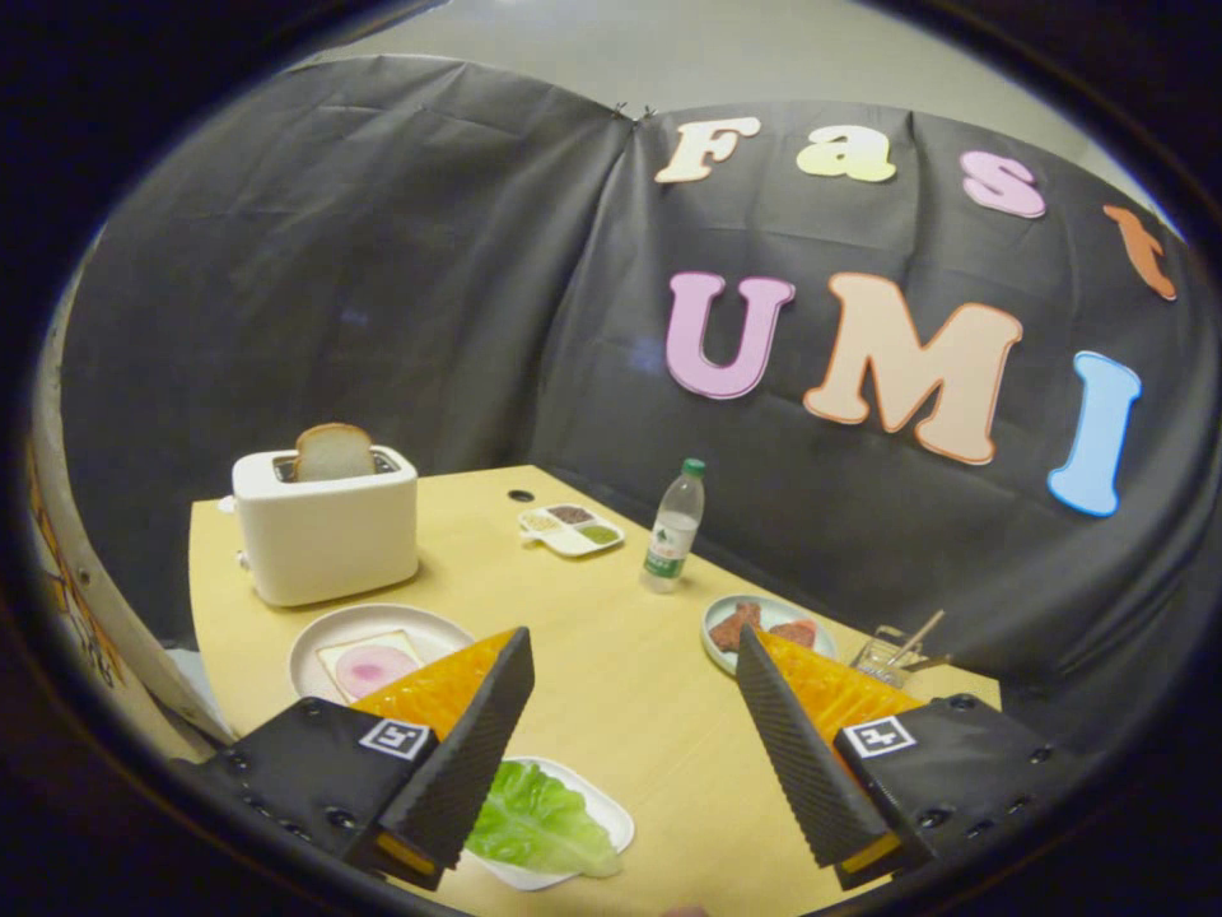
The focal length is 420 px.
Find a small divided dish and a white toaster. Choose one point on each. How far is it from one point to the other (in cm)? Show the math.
Small divided dish: pixel (569, 527), depth: about 72.0 cm
White toaster: pixel (327, 526), depth: about 33.1 cm
Difference across the image: about 19.4 cm
Depth difference = 72.0 - 33.1 = 38.9 cm
Total distance = sqrt(difference across the image^2 + depth difference^2) = sqrt(19.4^2 + 38.9^2) = 43.5 cm
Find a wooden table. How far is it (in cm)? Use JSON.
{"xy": [612, 688], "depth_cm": 39.5}
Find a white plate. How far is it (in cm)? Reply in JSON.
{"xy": [317, 636], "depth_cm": 27.9}
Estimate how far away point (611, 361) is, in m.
0.961
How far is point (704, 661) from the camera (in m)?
0.470
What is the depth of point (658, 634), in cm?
50.7
